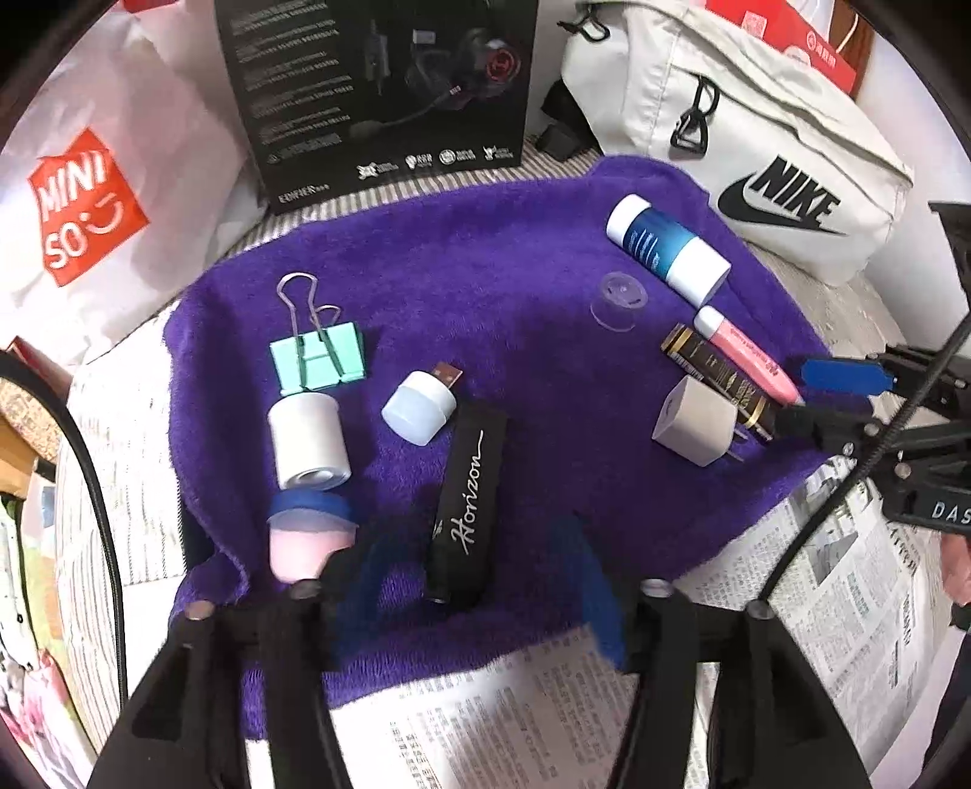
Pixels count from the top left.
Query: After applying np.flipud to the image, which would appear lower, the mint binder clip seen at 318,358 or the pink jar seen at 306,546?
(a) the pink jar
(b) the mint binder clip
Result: b
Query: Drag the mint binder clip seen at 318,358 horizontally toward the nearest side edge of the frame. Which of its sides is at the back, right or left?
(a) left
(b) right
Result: b
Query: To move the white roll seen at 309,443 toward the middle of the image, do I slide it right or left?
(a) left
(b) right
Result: b
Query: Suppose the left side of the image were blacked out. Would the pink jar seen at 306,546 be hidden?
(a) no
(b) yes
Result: b
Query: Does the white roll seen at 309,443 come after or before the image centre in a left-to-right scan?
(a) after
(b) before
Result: b
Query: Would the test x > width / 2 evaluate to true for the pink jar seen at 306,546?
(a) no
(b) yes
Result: a
